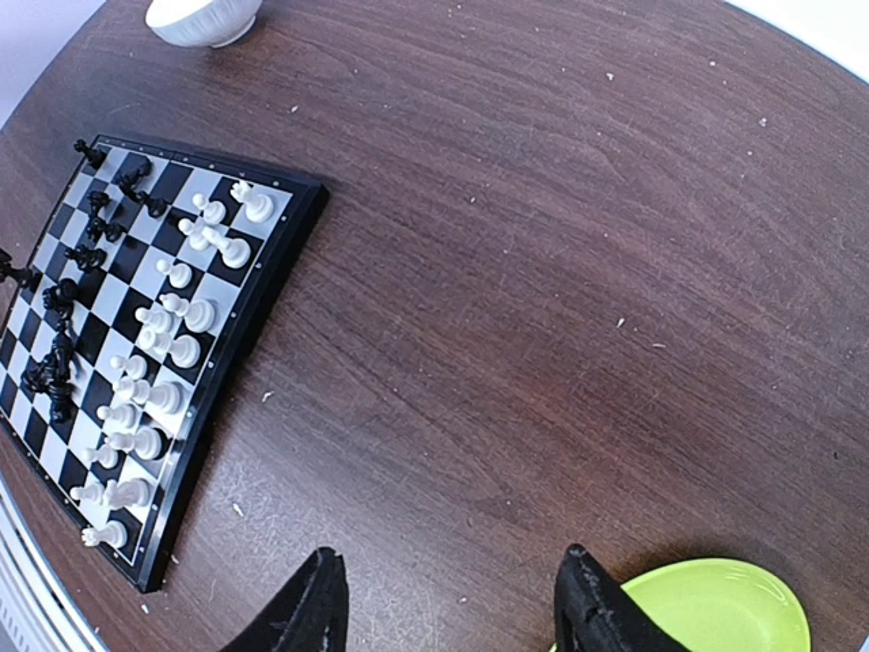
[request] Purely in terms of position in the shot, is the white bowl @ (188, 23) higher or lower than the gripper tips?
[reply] The white bowl @ (188, 23) is higher in the shot.
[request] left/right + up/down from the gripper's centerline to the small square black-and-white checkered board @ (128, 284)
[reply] Pointing the fingers straight at the small square black-and-white checkered board @ (128, 284) calls for a shift of 21.8 centimetres left and 0.4 centimetres up.
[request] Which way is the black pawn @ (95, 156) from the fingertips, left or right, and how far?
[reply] Taken left-right from the claw, the black pawn @ (95, 156) is located 30.8 centimetres left.
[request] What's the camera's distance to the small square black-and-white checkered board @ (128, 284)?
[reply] Looking through the camera, the small square black-and-white checkered board @ (128, 284) is about 26.7 centimetres away.
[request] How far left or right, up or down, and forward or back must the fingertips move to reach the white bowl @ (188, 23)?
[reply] Reaching the white bowl @ (188, 23) means the fingers travel 21.1 centimetres left, 19.9 centimetres up and 29.6 centimetres forward.
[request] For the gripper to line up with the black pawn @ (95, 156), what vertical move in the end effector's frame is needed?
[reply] In the end effector frame, the vertical misalignment between the approach axis and the black pawn @ (95, 156) is 9.7 centimetres up.
